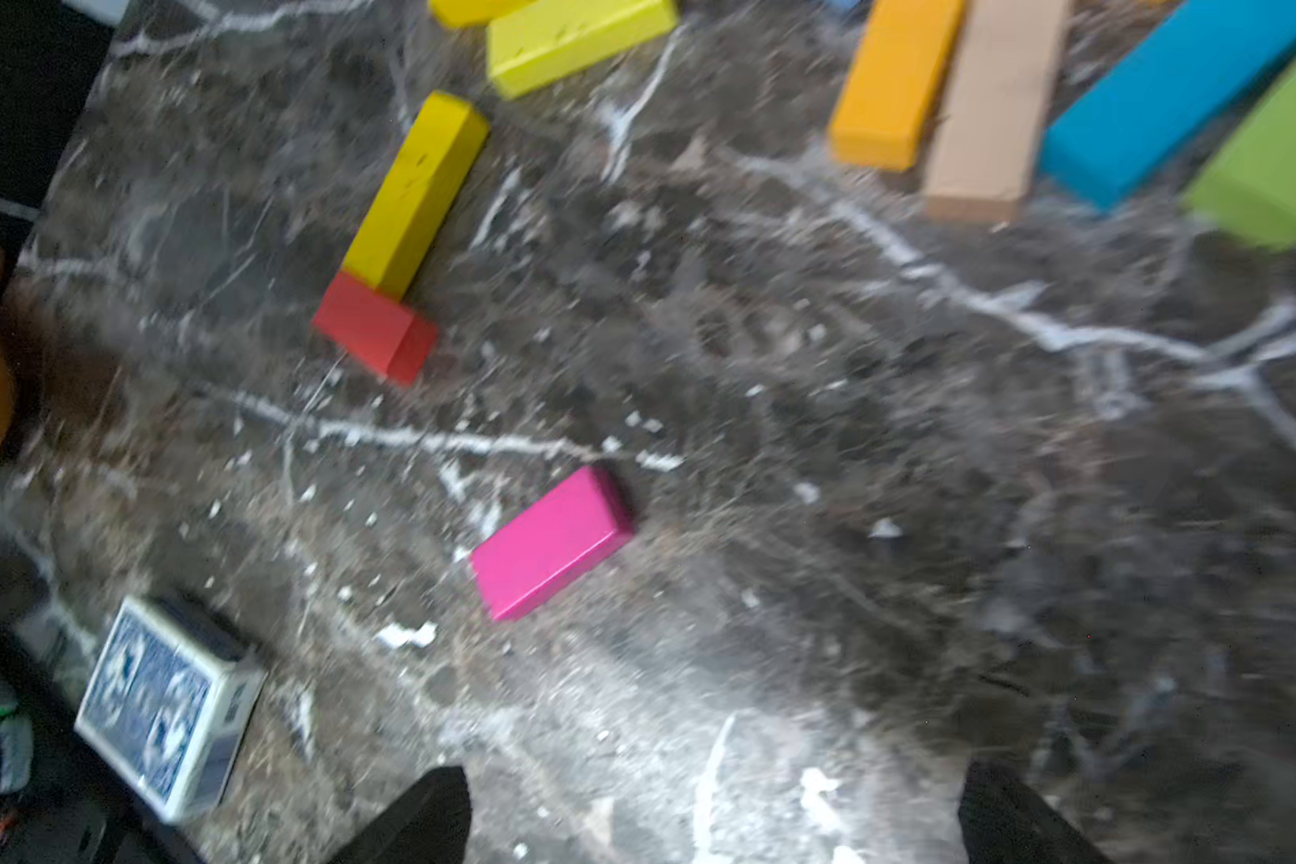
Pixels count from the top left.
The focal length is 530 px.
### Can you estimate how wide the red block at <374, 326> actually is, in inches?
1.2 inches.

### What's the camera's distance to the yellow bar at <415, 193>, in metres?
0.250 metres.

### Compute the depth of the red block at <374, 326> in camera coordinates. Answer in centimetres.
24.4 centimetres.

